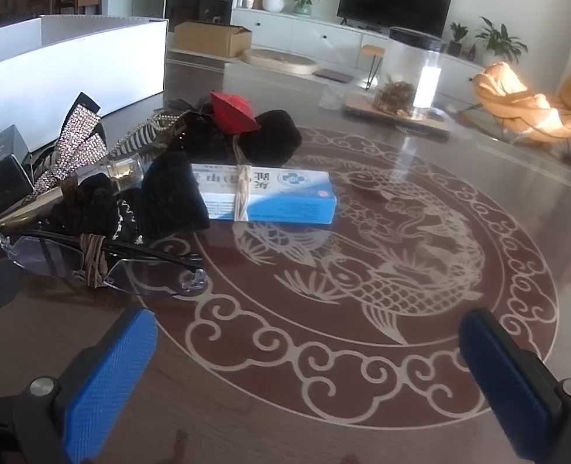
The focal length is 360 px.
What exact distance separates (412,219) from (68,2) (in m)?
4.675

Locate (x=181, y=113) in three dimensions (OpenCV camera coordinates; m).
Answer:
(-0.100, -0.111, 0.320)

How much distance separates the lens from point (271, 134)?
0.930 feet

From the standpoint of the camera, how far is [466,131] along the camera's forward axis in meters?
0.494

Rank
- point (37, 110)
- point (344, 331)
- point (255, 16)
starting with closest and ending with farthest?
1. point (344, 331)
2. point (37, 110)
3. point (255, 16)

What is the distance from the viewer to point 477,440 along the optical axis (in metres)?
0.140

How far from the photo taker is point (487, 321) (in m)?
0.093

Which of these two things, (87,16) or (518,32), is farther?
(518,32)

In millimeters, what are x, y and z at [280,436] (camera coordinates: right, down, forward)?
(-3, 91, 141)

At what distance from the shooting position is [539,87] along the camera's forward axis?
2.179 m

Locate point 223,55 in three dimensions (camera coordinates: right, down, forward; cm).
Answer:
(-50.9, -139.1, 259.8)

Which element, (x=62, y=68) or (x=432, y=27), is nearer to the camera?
(x=62, y=68)

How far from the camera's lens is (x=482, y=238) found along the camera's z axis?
0.916 feet

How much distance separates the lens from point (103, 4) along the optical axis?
3.258 meters

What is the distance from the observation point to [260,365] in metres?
0.169

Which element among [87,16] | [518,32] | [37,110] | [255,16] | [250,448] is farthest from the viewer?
[255,16]

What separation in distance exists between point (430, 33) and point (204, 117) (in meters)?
2.740

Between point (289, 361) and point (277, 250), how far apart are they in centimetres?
8.3

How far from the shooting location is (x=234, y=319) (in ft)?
0.620

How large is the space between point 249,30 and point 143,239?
3.011m

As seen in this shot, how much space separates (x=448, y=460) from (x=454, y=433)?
1.6cm

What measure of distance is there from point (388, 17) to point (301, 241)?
2833 millimetres

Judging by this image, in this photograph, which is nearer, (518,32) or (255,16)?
(518,32)
